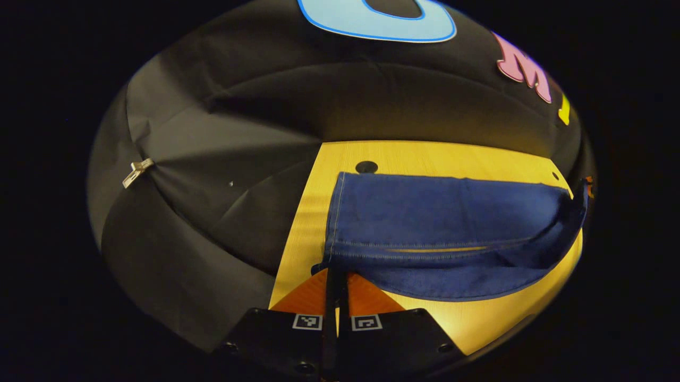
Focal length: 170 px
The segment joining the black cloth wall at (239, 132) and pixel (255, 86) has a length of 0.160m.
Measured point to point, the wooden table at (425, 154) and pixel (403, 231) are 0.287m apart.
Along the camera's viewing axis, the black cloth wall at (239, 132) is 0.375m out.
